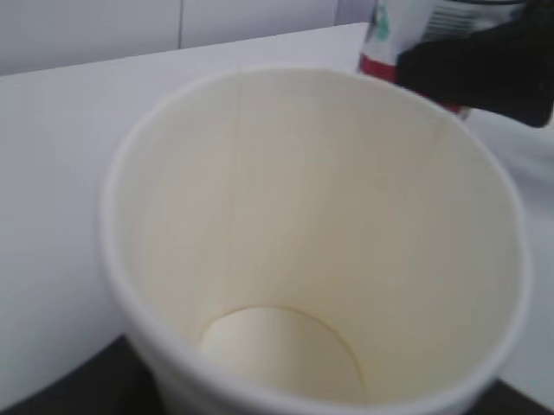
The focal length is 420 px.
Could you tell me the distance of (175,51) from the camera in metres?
0.428

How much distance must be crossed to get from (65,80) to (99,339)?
0.806 feet

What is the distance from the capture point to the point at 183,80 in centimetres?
36.7

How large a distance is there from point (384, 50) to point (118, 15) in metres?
0.266

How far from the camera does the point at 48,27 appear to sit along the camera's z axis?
1.123ft

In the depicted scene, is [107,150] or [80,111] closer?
[107,150]

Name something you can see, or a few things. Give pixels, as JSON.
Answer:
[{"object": "cup", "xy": [320, 251]}]

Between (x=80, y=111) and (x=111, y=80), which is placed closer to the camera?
(x=80, y=111)

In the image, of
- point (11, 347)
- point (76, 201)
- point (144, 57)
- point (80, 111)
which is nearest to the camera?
point (11, 347)

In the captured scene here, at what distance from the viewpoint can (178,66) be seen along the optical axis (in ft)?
1.294

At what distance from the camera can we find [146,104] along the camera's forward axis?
1.041 ft

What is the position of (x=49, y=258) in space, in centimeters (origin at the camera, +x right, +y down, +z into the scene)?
(-9.5, 2.7, 17.9)

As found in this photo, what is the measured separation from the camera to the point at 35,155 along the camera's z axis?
240 millimetres

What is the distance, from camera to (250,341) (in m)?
0.148

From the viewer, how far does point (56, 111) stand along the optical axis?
286mm

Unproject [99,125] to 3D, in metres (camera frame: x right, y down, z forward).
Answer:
(-0.116, -0.044, 0.280)

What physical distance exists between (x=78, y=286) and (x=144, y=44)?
0.312 metres

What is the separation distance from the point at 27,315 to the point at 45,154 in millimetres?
116
